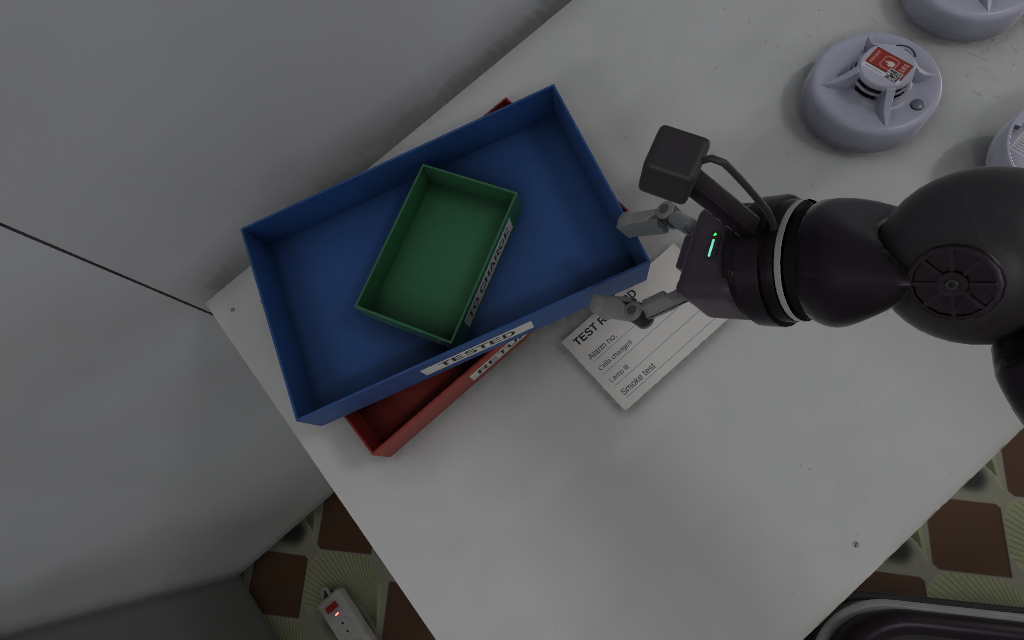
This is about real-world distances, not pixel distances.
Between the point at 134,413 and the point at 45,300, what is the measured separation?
218mm

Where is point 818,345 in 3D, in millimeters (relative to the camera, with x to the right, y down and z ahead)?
(242, 20, 447)

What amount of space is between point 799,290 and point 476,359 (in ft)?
0.904

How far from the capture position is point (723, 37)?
53.4 cm

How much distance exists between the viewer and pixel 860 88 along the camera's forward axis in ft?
1.509

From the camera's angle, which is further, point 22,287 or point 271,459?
point 271,459

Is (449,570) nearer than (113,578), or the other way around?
(449,570)

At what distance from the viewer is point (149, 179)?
428 millimetres

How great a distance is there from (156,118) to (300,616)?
120.8 cm

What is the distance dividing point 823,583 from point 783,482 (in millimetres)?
71

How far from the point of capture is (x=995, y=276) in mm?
206

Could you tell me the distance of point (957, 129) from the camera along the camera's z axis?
0.477 m

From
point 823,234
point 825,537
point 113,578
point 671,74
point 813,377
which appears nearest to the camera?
point 823,234

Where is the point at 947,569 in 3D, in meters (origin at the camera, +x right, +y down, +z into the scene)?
(0.855, 0.490, 1.113)

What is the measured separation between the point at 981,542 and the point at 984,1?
1092 mm

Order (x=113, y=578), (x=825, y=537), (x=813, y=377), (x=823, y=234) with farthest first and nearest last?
(x=113, y=578), (x=813, y=377), (x=825, y=537), (x=823, y=234)

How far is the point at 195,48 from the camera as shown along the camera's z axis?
14.97 inches

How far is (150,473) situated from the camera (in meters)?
0.735

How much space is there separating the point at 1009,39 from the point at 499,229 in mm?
477

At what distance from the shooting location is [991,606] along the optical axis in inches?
39.43

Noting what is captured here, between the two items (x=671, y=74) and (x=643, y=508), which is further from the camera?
(x=671, y=74)

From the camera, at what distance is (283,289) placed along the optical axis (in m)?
0.482

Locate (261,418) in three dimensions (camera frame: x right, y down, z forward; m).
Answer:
(-0.365, 0.144, 0.826)
